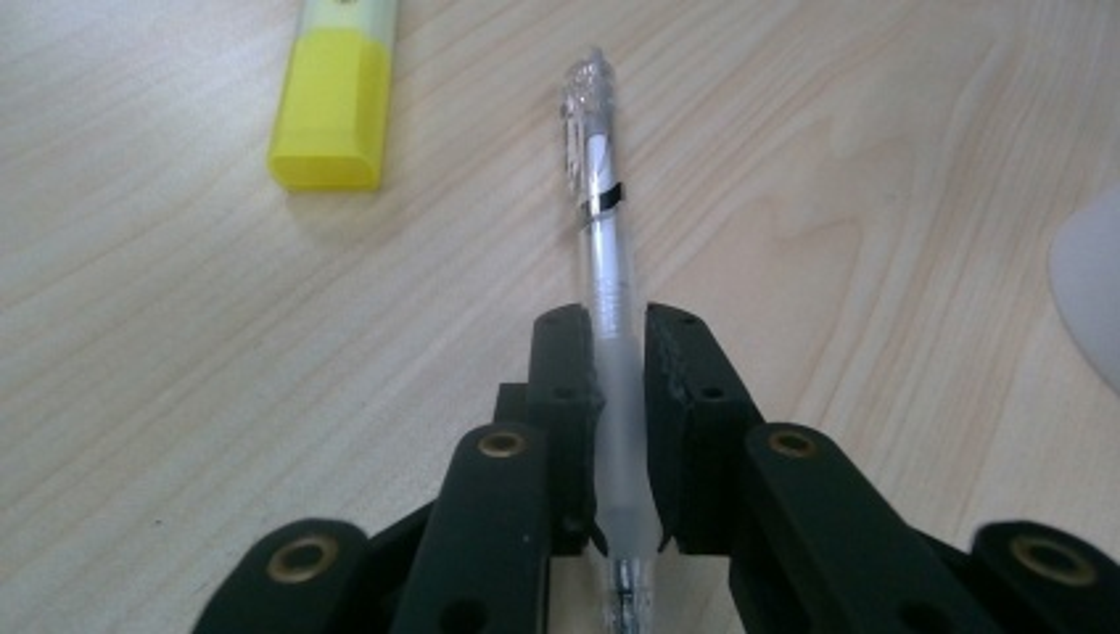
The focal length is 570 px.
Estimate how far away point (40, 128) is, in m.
0.136
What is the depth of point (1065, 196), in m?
0.161
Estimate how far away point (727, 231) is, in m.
0.142
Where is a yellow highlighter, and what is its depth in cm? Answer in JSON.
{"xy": [334, 91], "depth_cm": 13.2}
